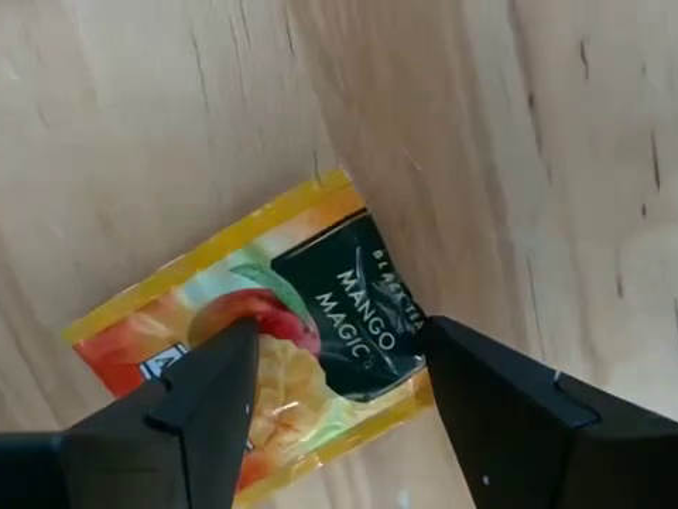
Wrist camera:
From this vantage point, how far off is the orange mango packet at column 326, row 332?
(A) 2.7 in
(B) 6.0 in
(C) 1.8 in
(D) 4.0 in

D

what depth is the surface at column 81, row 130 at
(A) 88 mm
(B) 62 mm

A

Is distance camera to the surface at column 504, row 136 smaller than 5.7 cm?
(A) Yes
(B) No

B

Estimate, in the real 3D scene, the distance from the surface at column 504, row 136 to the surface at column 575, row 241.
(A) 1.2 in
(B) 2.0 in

A

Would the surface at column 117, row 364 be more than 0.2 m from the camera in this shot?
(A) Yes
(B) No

B

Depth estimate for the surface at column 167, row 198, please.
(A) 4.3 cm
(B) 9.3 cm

B

